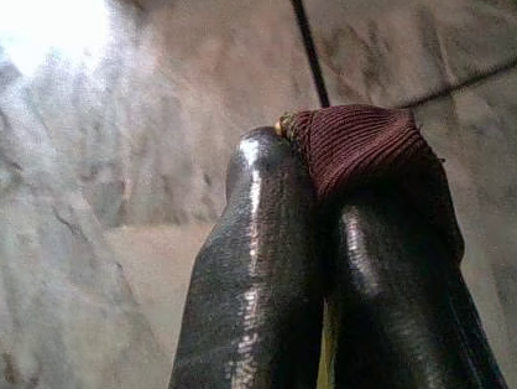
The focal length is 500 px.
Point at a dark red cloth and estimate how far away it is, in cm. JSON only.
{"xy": [353, 146], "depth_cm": 7.0}
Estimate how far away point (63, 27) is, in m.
1.121
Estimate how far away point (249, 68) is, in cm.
97.8
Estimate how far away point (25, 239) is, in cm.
84.0
